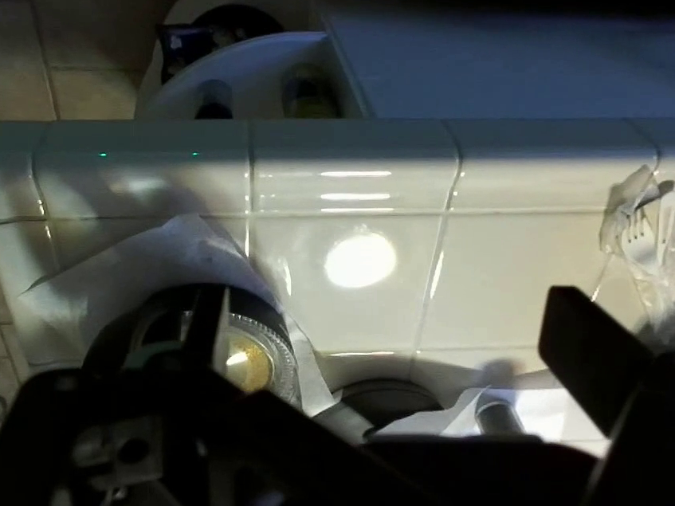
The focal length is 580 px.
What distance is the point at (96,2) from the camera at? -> 119.1 centimetres
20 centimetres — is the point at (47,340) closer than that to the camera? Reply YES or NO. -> NO
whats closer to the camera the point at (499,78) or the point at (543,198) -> The point at (543,198)
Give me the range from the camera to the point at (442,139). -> 45.4 centimetres
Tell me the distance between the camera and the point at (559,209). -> 49.2 centimetres
